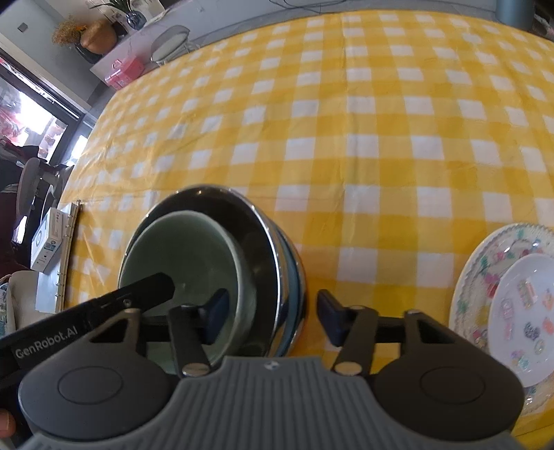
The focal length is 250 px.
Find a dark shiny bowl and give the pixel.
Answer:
(253, 221)

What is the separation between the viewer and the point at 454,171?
7.19 inches

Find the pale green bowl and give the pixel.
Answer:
(186, 259)

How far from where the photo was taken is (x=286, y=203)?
23.4cm

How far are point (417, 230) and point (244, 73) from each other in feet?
1.04

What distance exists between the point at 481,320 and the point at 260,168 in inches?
9.53

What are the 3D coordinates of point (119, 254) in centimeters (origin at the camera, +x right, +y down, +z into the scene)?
(-20.5, 2.8, 30.4)

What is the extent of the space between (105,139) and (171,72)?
8.00 inches

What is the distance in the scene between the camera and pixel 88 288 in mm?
314

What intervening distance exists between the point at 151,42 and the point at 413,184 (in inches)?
82.04

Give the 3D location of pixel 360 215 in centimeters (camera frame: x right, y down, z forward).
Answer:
(7.2, -1.5, 20.5)

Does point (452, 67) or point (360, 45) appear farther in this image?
point (360, 45)

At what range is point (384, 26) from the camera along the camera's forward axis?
0.881ft

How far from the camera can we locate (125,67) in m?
1.41

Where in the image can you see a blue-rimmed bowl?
(294, 276)

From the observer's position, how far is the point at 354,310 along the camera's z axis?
0.305 ft

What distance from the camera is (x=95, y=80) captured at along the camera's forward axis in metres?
1.77

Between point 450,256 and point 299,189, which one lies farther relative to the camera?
point 299,189

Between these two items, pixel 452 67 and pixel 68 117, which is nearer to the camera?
pixel 452 67

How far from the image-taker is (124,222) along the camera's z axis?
32.0 cm
